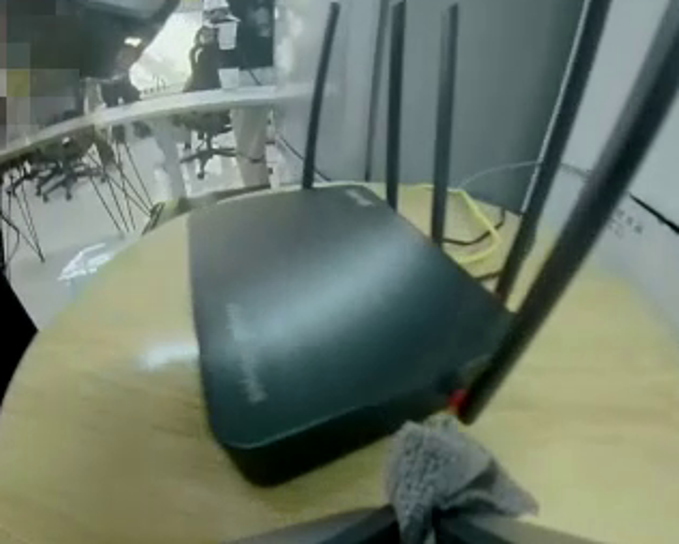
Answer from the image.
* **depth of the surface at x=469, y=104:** 56.1 centimeters.
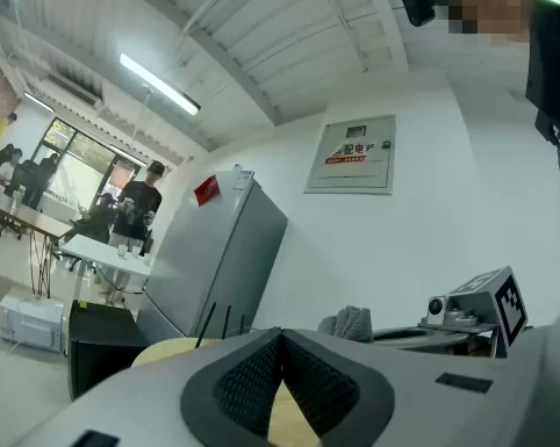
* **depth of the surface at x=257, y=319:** 85.0 centimeters.
